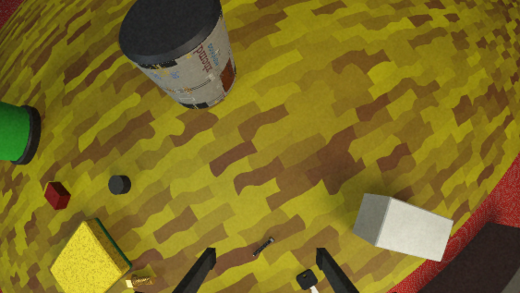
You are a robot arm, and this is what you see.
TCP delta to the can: 2 inches left, then 5 inches up, then 2 inches back
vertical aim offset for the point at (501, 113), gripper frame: 6 inches up
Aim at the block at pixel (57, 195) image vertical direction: Up
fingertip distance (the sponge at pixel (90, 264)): 8 inches
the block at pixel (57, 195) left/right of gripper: Left
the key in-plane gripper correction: 2 inches right, then 2 inches down
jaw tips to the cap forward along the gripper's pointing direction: 2 inches
